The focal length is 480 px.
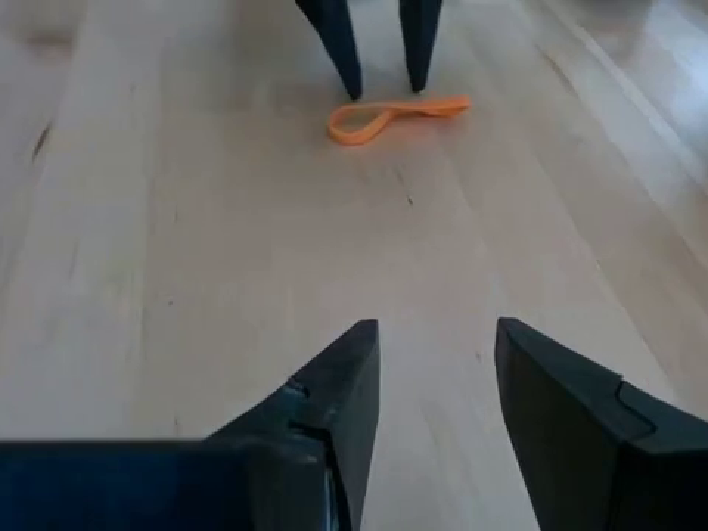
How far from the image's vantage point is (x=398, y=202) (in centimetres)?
23.1

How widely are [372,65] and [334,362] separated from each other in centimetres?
25.3

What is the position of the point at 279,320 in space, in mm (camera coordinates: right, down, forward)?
(-28, 22, 190)

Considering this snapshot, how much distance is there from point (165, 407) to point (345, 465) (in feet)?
0.389

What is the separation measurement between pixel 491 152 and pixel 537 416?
20.0 cm

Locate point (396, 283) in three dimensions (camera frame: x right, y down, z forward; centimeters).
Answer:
(1.8, 0.8, 20.3)

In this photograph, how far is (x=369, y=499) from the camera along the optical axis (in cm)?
15.1

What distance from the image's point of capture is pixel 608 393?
0.067 meters

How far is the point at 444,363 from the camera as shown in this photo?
18.1cm

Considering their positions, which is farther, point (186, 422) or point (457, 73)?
point (457, 73)

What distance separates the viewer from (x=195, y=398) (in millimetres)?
170

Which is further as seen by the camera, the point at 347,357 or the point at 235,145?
the point at 235,145

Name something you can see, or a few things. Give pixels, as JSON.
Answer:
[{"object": "band", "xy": [393, 114]}]

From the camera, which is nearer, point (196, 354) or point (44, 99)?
point (196, 354)

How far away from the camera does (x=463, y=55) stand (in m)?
0.306

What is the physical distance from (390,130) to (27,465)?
24.5 centimetres

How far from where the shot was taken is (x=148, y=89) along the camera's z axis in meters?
0.271

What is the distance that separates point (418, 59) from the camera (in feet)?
0.888
